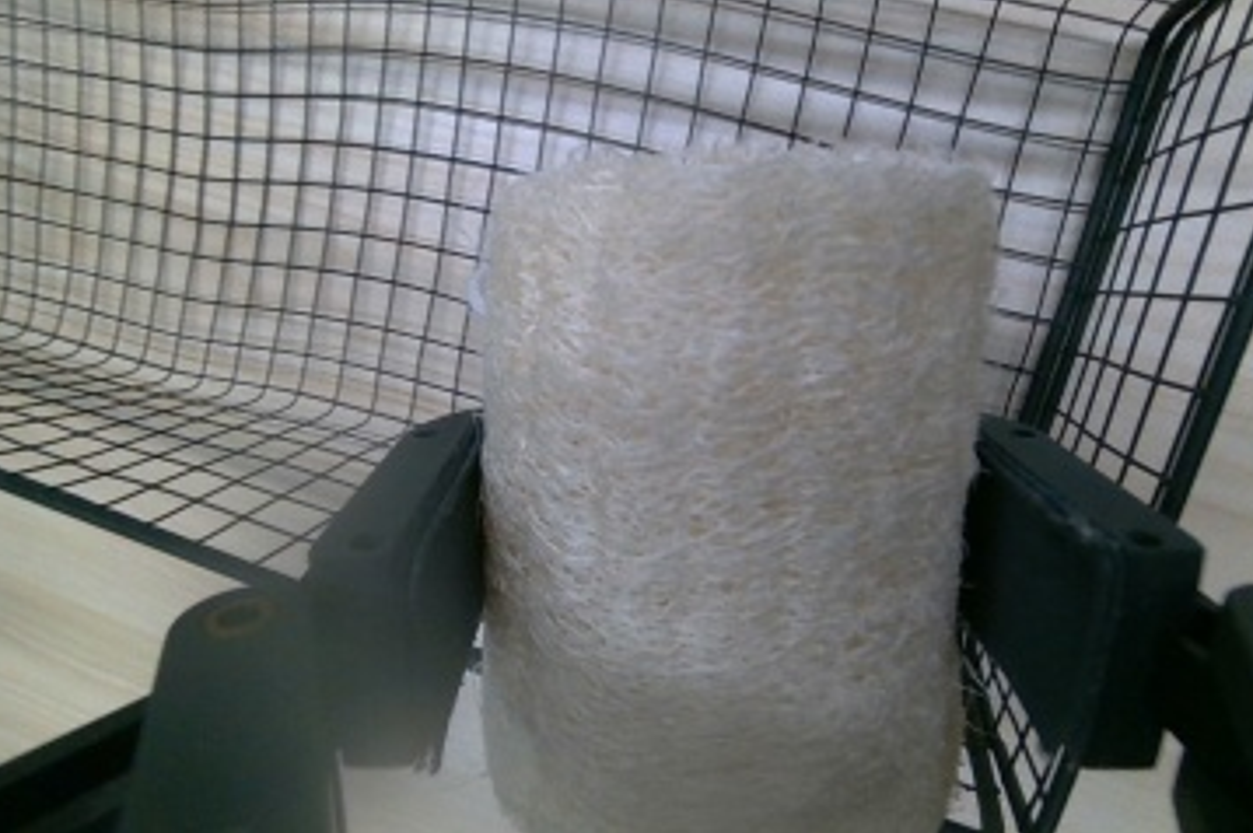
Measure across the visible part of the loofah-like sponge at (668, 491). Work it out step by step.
Real size ≈ 5.1 cm
Edges: (484, 491), (964, 491)
Apparent size = 964 - 484 = 480 px
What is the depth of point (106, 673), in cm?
28.5
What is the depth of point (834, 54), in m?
0.18
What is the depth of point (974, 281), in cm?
7.3
